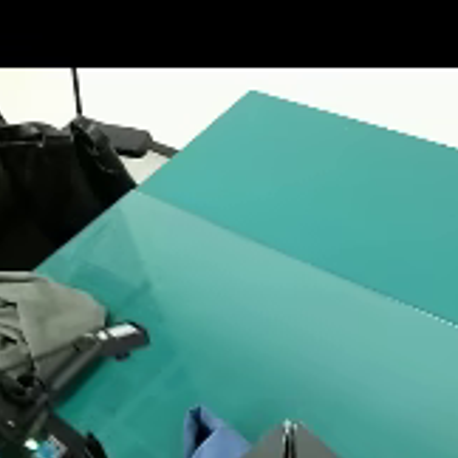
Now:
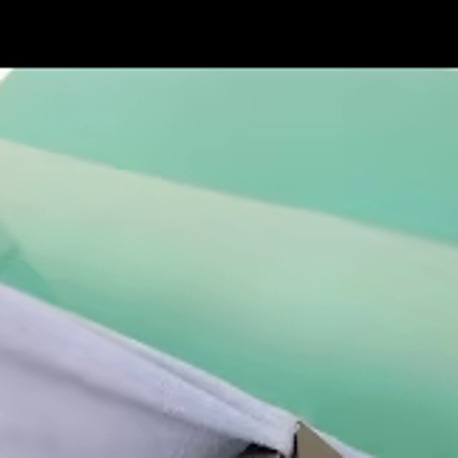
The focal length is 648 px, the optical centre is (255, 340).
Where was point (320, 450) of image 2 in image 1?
on the gripper
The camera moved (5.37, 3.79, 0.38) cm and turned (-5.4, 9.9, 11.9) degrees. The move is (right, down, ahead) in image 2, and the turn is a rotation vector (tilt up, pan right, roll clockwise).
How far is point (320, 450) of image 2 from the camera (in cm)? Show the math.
Same point in image 1: it moves with the camera, so can't triangulate
Depth by eye ≈ 14.8 cm
